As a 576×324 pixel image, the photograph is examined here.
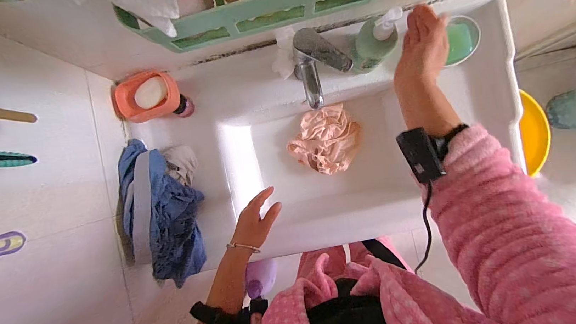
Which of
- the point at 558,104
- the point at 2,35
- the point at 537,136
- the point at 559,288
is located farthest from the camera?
the point at 558,104

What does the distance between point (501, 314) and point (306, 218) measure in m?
0.434

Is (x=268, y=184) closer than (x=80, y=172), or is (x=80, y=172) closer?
(x=80, y=172)

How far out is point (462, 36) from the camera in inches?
20.21

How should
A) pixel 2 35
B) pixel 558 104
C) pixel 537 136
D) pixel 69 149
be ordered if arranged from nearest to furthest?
pixel 2 35, pixel 69 149, pixel 537 136, pixel 558 104

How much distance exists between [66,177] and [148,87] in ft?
0.740

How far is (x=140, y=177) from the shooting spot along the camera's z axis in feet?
1.590

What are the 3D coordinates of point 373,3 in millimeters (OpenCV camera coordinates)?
(165, -307, 472)

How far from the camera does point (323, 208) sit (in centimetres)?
63.7

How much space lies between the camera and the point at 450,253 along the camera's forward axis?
31.2 centimetres

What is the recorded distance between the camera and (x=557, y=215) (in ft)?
0.804

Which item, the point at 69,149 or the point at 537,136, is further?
the point at 537,136

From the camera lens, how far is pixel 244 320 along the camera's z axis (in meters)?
0.386

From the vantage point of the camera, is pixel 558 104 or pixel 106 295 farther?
pixel 558 104

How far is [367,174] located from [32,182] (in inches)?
25.46

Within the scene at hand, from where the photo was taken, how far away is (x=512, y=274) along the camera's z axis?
0.222 metres

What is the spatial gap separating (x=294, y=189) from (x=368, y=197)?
18.9 cm

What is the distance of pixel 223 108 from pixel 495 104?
0.593 meters

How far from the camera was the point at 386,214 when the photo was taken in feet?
1.946

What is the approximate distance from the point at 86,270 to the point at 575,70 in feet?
6.489

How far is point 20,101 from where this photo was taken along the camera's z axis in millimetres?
375

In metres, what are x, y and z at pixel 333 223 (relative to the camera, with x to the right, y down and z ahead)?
(0.117, 0.159, 0.624)

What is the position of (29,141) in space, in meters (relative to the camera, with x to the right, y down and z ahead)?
(-0.397, -0.031, 0.373)
